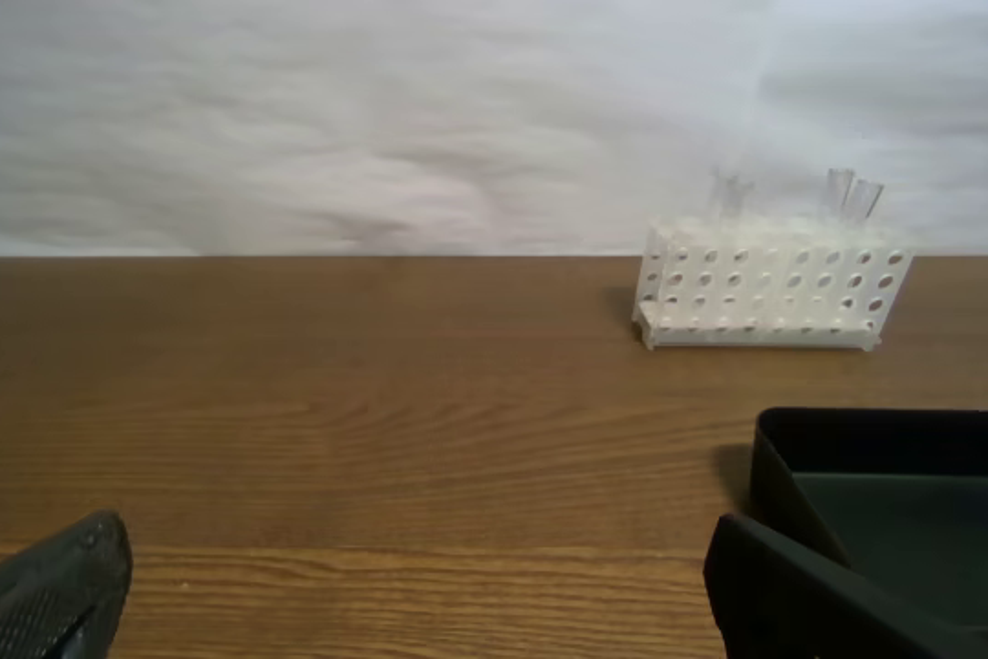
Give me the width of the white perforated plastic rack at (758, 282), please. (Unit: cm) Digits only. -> 9.7
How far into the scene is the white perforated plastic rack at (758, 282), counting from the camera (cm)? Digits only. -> 43.9
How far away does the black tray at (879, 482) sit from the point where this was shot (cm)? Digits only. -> 33.8
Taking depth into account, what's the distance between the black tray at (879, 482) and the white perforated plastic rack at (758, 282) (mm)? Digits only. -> 160
